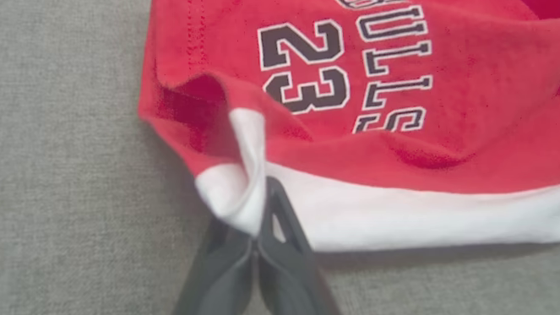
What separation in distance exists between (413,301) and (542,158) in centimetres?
8.0

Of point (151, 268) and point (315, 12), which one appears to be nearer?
point (151, 268)

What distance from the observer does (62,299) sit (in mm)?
107

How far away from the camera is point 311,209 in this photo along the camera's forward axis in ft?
0.420

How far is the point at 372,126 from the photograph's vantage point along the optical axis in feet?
0.484

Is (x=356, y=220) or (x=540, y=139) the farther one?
(x=540, y=139)

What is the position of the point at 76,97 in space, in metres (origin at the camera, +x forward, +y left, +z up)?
(0.147, 0.074, 0.022)

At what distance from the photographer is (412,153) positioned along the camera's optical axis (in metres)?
0.147

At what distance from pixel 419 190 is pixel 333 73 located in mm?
51

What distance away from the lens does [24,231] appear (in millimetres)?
114

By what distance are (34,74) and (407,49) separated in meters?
0.137

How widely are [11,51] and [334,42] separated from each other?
0.123 meters

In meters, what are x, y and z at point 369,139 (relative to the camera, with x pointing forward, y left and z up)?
(0.144, -0.030, 0.006)

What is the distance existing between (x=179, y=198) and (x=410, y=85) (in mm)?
88

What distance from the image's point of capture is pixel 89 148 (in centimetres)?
13.5

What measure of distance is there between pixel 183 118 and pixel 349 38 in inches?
2.55

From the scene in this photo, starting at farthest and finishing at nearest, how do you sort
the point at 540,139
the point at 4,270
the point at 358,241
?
1. the point at 540,139
2. the point at 358,241
3. the point at 4,270

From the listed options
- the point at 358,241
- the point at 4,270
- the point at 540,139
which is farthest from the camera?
the point at 540,139

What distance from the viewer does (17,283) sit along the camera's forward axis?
0.106 m

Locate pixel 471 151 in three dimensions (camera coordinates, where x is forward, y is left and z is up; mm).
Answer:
(152, -68, 2)

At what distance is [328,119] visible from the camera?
0.146 metres

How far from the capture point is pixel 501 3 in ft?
0.572

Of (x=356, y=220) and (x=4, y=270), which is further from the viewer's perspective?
(x=356, y=220)
